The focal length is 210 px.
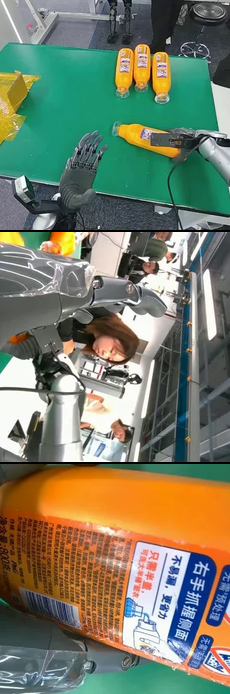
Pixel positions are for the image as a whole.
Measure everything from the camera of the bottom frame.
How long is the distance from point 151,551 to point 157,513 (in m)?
0.012

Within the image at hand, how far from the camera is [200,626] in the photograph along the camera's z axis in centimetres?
6.9

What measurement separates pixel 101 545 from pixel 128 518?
13 mm

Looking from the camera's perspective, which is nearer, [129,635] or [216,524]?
[216,524]

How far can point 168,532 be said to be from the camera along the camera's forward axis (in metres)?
0.065

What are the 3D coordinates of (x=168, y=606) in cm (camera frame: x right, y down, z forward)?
(1.8, 0.9, 7.1)

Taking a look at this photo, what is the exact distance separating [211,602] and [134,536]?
32 millimetres

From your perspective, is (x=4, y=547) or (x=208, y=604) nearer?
(x=208, y=604)

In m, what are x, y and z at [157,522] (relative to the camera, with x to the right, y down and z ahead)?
(0.014, -0.018, 0.066)

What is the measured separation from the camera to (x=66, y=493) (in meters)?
0.078

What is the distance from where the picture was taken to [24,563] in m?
0.090

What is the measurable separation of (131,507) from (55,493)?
0.031 meters

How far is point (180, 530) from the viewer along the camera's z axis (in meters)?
0.063

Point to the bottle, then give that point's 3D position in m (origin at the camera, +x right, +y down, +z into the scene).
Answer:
[164,560], at (0.016, -0.006, 0.066)

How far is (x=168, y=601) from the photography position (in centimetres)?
7.0

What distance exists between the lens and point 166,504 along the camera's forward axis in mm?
66

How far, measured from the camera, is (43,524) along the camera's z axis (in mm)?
80
